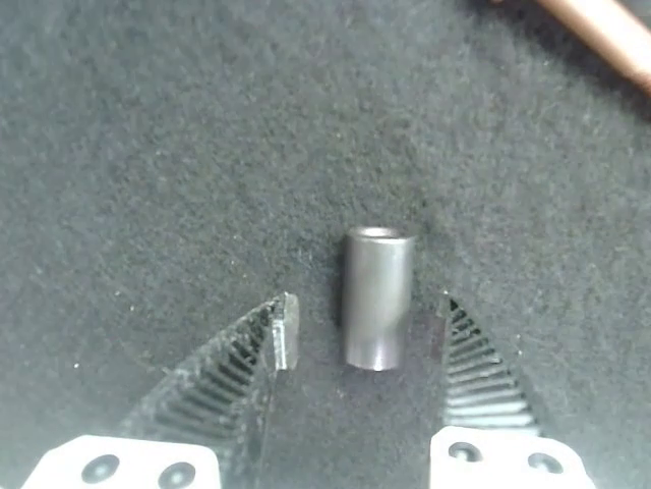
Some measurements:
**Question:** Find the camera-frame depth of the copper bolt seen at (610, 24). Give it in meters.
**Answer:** 0.119

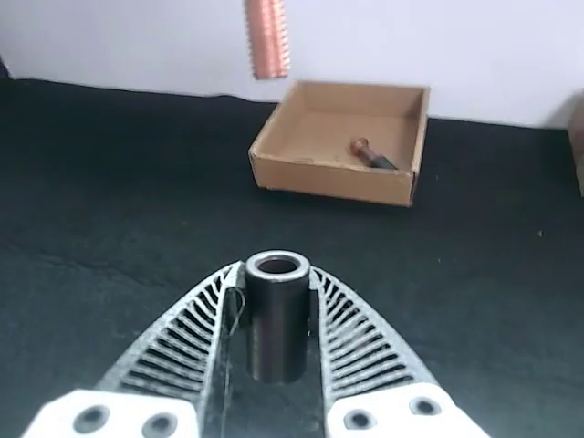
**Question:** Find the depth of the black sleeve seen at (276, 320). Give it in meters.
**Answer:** 0.123

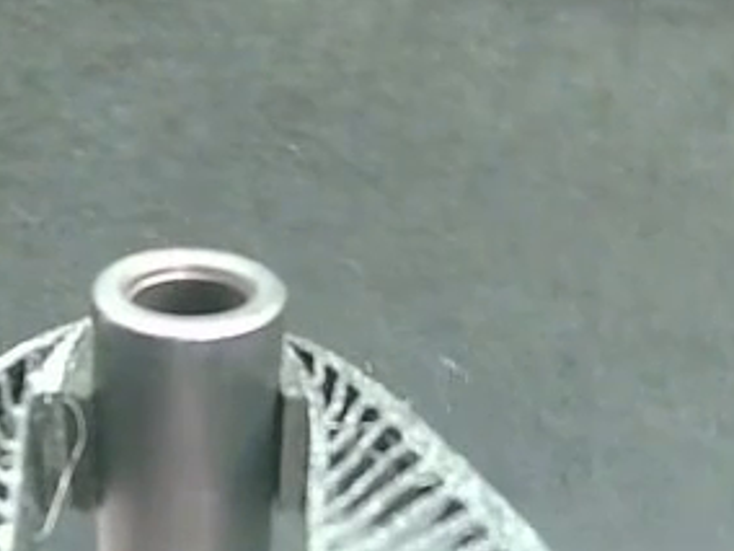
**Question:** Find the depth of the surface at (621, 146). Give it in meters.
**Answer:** 0.327

